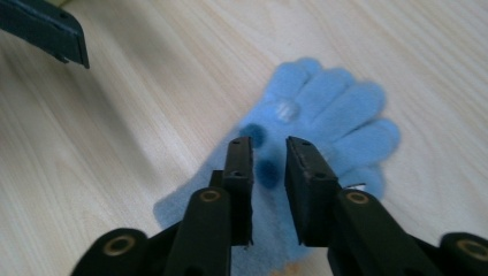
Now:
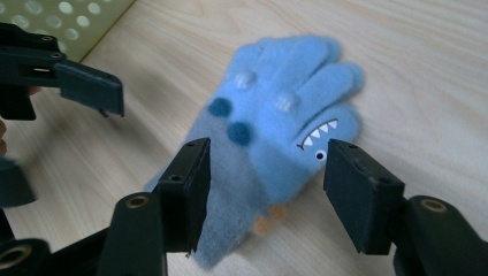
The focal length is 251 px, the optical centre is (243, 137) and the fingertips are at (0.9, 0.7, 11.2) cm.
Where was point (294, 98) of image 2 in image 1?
[331, 150]
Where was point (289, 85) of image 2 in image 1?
[329, 134]
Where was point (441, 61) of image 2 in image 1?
[467, 140]
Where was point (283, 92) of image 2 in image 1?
[322, 140]
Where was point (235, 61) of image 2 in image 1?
[277, 80]
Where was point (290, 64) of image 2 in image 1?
[337, 113]
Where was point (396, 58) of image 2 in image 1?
[429, 123]
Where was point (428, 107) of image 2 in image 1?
[443, 182]
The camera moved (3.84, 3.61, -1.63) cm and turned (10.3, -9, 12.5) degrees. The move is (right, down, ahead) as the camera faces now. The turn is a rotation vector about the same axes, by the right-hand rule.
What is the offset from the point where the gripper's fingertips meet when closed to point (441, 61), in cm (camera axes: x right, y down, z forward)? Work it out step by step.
Match in image 1: (467, 140)
Lens distortion: small
Corrected for the turn = (467, 140) rotated by (-10.3, 9, -12.5) degrees = (549, 127)
Shift in x = 549 - 441 = 108 px
Pixels from centre = 549 - 243 = 306 px
Depth = (focal length * move right - pixels from centre * move ahead) / shift = (251 * 3.84 - 306 * (-1.63)) / 108 = (963.84 - (-498.78)) / 108 = 1462.62 / 108 = 13.5 cm
Right of the camera ~ 10.8 cm
Down from the camera ~ -4.2 cm
Offset = (right, down, depth) - fingertips = (10.8, -4.2, 13.5) - (0.9, 0.7, 11.2) = (9.9, -4.9, 2.3) cm
Is that point where the fingertips would close? no
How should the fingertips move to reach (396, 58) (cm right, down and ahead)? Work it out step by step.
Match in image 1: (429, 123)
Lens distortion: small
Corrected for the turn = (429, 123) rotated by (-10.3, 9, -12.5) degrees = (492, 119)
Shift in x = 492 - 396 = 96 px
Pixels from centre = 492 - 243 = 249 px
Depth = (focal length * move right - pixels from centre * move ahead) / shift = (251 * 3.84 - 249 * (-1.63)) / 96 = (963.84 - (-405.87)) / 96 = 1369.71 / 96 = 14.3 cm
Right of the camera = (x - centre x) * depth / focal length = (396 - 243) * 14.3 / 251 = 8.7 cm
Down from the camera = (y - centre y) * depth / focal length = (58 - 137) * 14.3 / 251 = -4.5 cm
Offset = (right, down, depth) - fingertips = (8.7, -4.5, 14.3) - (0.9, 0.7, 11.2) = (7.8, -5.2, 3.1) cm
Is that point where the fingertips would close? no
